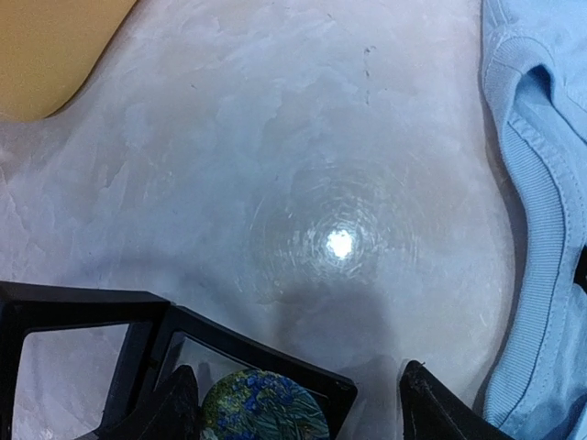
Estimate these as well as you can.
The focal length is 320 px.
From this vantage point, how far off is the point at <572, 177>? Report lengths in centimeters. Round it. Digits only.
9

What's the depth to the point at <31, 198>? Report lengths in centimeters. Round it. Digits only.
13

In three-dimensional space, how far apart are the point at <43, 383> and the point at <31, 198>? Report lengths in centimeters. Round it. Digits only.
10

